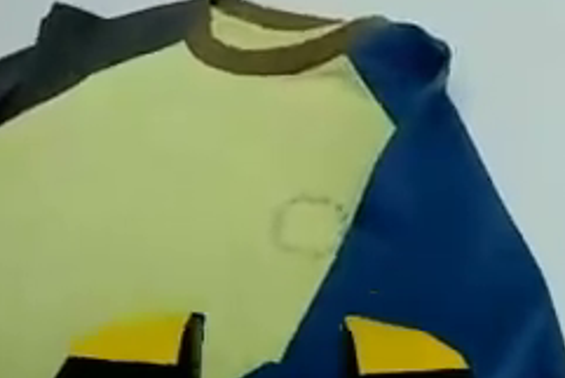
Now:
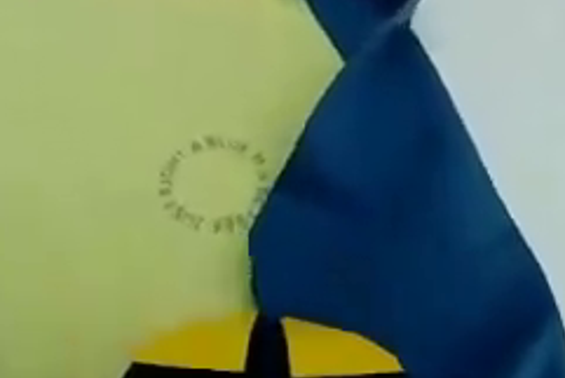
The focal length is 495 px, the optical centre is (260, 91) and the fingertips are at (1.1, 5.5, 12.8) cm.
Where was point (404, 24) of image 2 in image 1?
[440, 89]
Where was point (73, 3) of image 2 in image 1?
[181, 100]
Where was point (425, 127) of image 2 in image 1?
[457, 172]
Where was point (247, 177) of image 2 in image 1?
[331, 222]
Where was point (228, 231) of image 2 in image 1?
[318, 261]
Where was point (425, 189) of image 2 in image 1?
[453, 216]
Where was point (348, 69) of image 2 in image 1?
[398, 131]
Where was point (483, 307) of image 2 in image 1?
[492, 296]
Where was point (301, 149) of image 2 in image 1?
[367, 197]
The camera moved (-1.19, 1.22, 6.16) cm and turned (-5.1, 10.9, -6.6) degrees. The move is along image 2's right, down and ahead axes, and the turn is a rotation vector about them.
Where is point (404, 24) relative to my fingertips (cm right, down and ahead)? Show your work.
Same point in image 1: (440, 89)
Lens distortion: small
Corrected for the turn = (440, 89) rotated by (5.1, -10.9, 6.6) degrees = (341, 60)
Shift in x = 341 - 404 = -63 px
Pixels from centre = 341 - 260 = 81 px
Depth = (focal length * move right - pixels from centre * move ahead) / shift = (495 * (-1.19) - 81 * 6.16) / (-63) = (-589.05 - 498.96) / (-63) = -1088.01 / (-63) = 17.3 cm
Right of the camera ≈ 5.2 cm
Down from the camera ≈ -2.4 cm
Offset = (right, down, depth) - fingertips = (5.2, -2.4, 17.3) - (1.1, 5.5, 12.8) = (4.1, -7.9, 4.5) cm
Would the fingertips close on that exact spot? no
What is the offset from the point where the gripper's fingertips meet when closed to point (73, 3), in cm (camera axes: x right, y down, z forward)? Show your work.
Same point in image 1: (181, 100)
Lens distortion: too large to triangulate
Depth by eye ≈ 20.7 cm
Right of the camera ≈ -8.3 cm
Down from the camera ≈ -3.9 cm
Offset = (right, down, depth) - fingertips = (-8.3, -3.9, 20.7) - (1.1, 5.5, 12.8) = (-9.4, -9.4, 7.9) cm
Would the fingertips close on that exact spot? no
